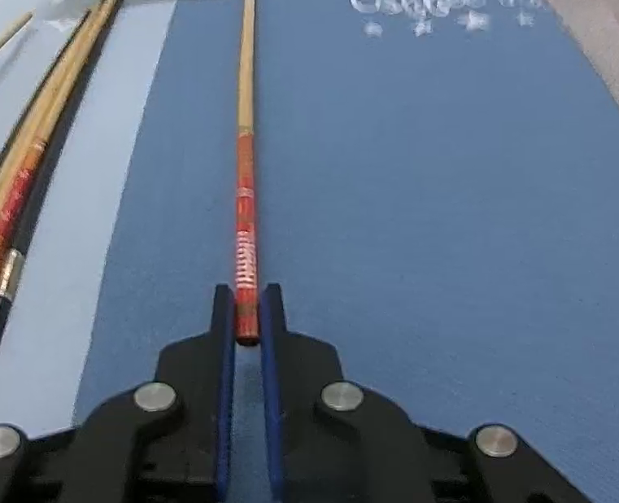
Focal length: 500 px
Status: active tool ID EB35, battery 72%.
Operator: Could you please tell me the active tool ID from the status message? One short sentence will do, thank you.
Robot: The active tool ID is EB35.
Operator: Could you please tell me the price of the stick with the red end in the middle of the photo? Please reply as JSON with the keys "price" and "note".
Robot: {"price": null, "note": "Sorry, the price can't be told from the photo."}
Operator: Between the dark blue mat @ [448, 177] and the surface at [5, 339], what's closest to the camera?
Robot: the surface at [5, 339]
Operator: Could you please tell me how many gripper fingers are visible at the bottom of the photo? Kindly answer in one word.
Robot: Two
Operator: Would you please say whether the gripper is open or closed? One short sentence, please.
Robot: The gripper is slightly open, with a narrow gap between its fingers.
